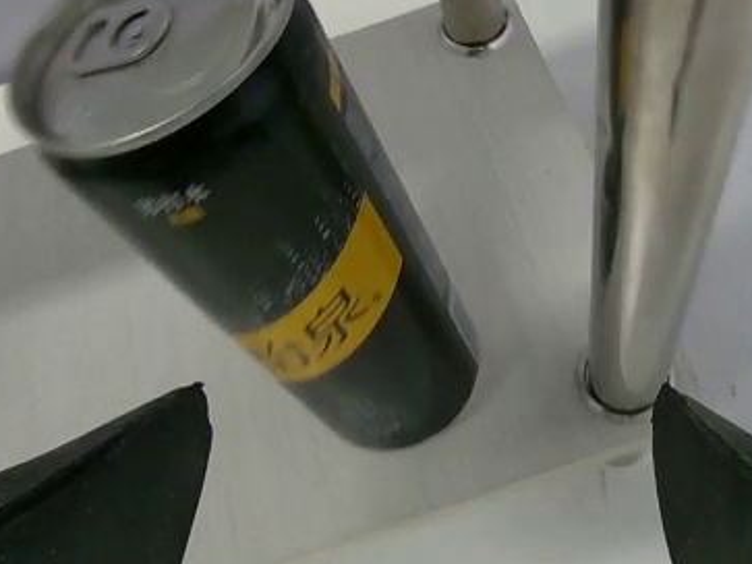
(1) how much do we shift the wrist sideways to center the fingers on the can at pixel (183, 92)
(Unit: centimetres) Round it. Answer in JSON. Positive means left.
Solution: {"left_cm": 4}
